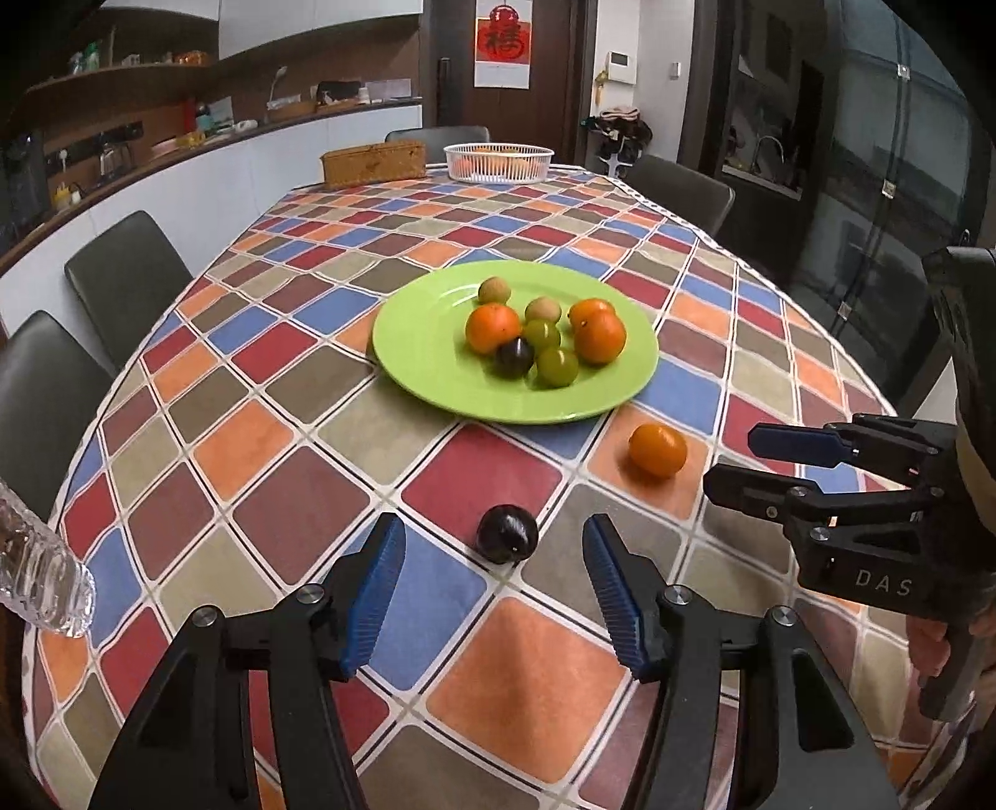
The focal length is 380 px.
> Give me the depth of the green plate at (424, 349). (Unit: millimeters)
Roughly 271 mm.
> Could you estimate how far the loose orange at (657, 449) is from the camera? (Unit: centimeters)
It's roughly 19.7 cm from the lens.
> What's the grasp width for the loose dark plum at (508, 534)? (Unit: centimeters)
Around 2.9 cm across.
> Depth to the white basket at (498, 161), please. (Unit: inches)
Close to 27.4 in.
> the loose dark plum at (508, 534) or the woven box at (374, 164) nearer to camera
The loose dark plum, it seems.
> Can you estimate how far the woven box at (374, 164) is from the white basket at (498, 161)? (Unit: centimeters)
Estimated: 29.7 cm.
